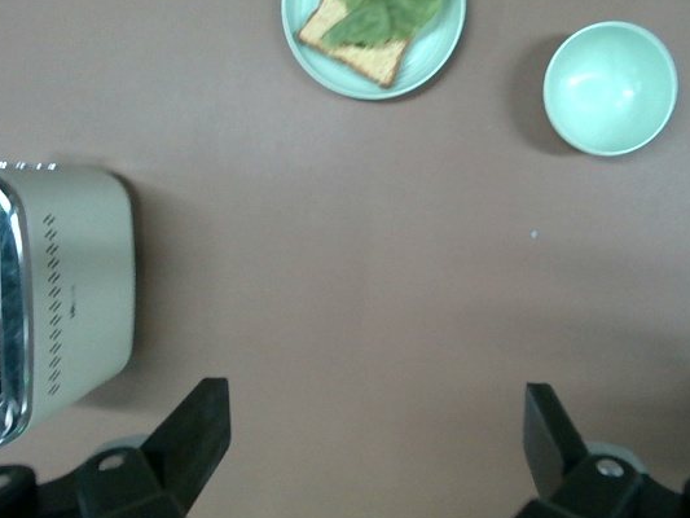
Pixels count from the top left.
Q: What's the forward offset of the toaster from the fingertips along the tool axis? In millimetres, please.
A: About 296 mm
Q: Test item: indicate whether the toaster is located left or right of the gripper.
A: Left
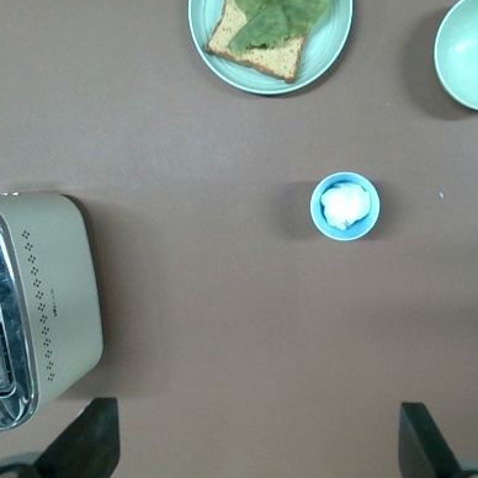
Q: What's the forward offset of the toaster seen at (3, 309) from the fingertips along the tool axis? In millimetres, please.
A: About 318 mm
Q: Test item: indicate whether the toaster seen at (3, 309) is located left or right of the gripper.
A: Left
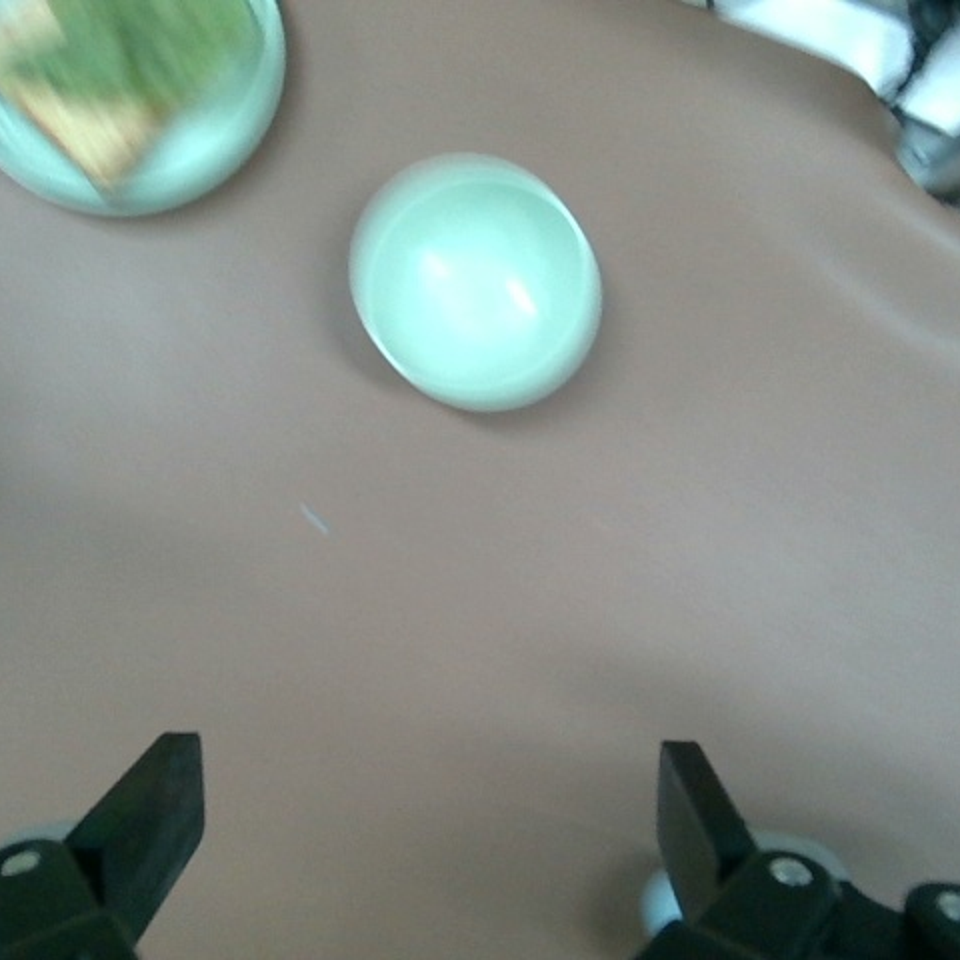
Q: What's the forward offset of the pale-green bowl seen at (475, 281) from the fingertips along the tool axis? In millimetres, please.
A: About 331 mm
